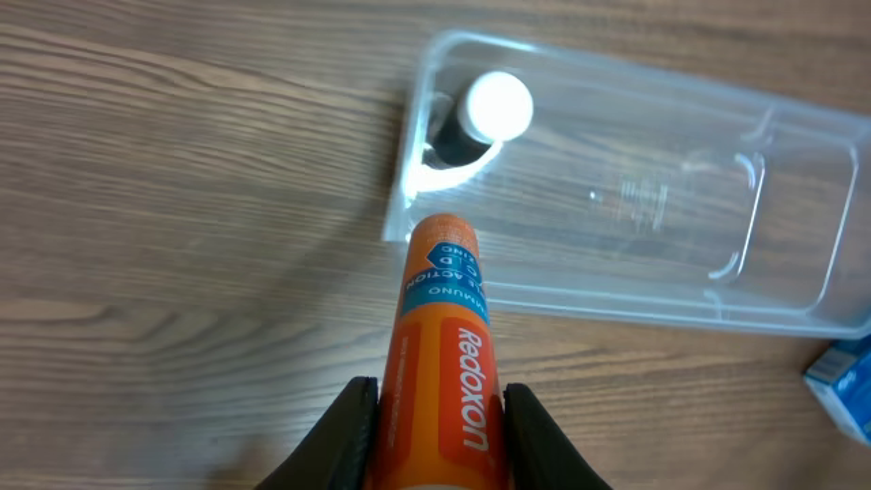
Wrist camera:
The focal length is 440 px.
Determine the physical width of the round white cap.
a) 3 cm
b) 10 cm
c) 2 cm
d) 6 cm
a
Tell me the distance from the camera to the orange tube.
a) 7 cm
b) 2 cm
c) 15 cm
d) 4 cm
a
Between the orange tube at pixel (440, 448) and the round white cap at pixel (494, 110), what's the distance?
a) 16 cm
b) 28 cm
a
